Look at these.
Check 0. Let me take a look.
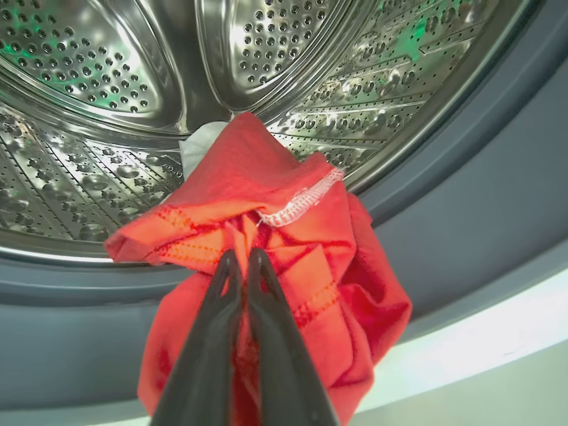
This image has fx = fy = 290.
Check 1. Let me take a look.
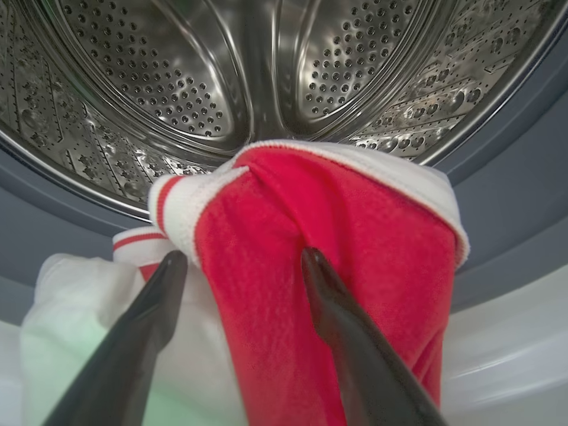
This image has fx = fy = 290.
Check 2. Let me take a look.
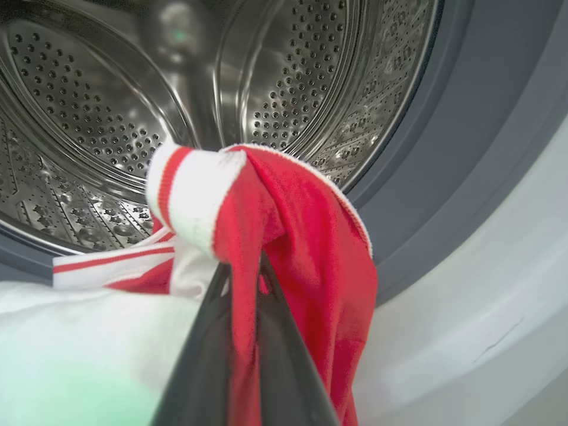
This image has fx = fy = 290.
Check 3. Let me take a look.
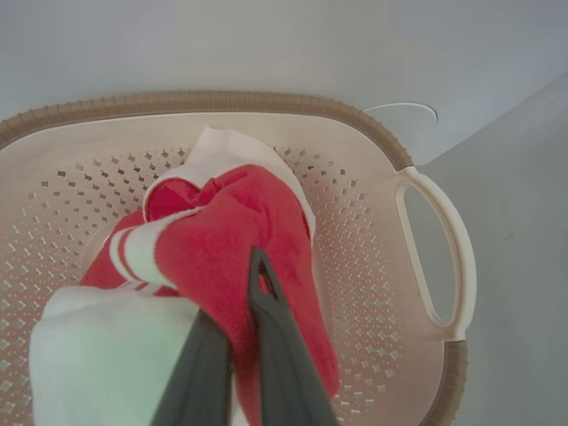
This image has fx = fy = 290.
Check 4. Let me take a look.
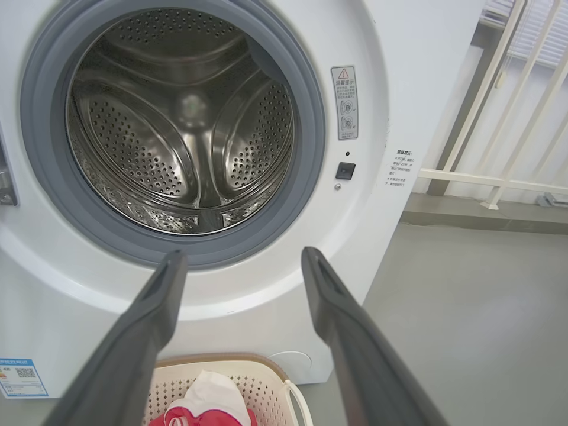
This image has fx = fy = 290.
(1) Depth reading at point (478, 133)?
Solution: Around 127.8 cm
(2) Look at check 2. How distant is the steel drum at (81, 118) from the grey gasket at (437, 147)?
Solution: Around 44.4 cm
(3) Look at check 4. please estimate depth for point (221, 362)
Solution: Around 40.1 cm
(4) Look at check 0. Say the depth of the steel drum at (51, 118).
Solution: Around 32.7 cm
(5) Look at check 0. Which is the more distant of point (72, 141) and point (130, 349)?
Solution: Point (72, 141)
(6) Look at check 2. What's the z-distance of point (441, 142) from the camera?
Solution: Around 14.4 cm
